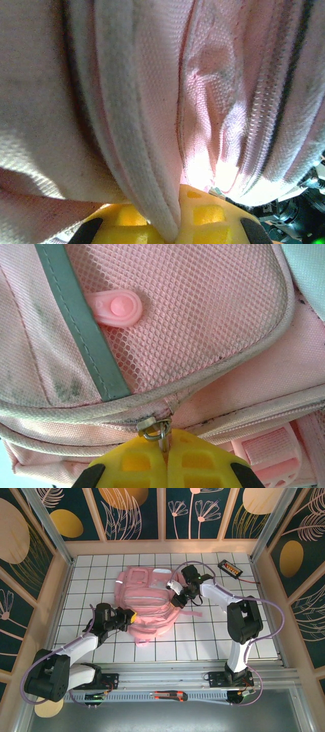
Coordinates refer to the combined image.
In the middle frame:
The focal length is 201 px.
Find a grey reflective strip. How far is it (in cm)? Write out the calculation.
Position in the image: (81, 325)
Edge pixels: (67, 326), (92, 315)
Size in pixels = √((92 - 67)² + (326 - 315)²) = 27 px
Physical size ≈ 1.0 cm
Depth = focal length × physical size / size in pixels = 201 × 1.0 / 27 = 7.4 cm
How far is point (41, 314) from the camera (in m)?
0.074
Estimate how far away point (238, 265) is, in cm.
8.7
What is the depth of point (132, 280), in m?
0.080
